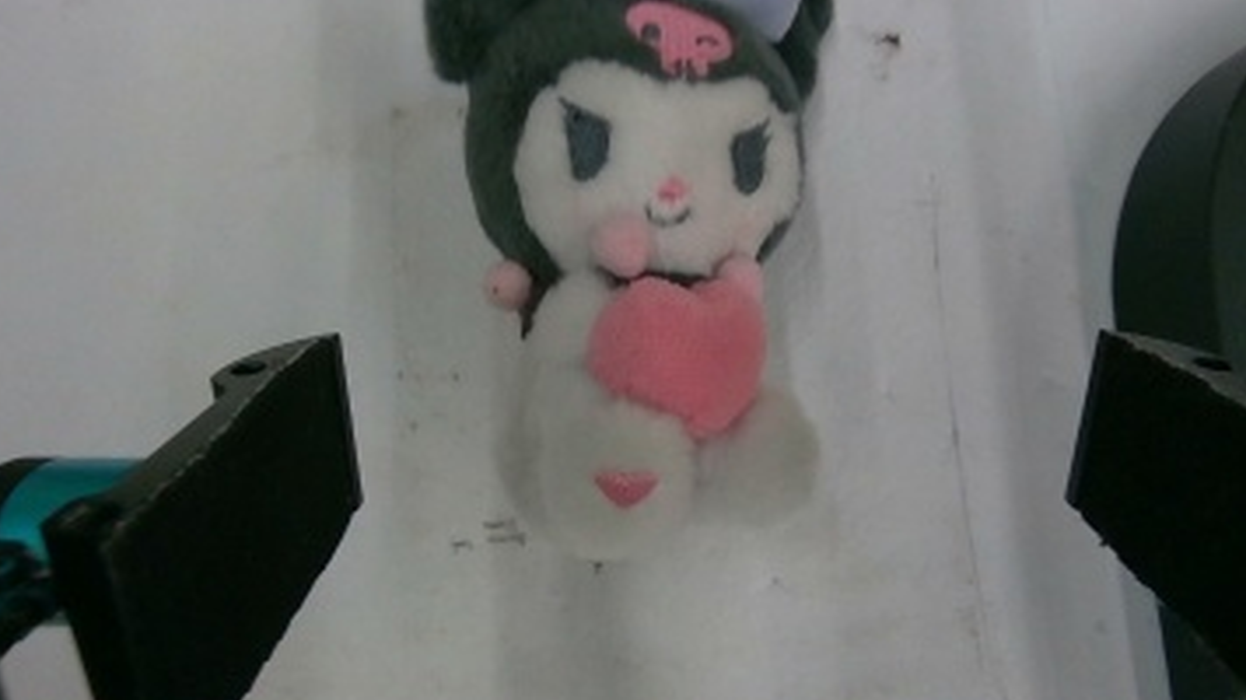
Can you confirm whether the pink heart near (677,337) is narrower than 1.1 centimetres?

No.

Which way does the plush doll have to go in the picture to reach the pink heart? Up or down?

down

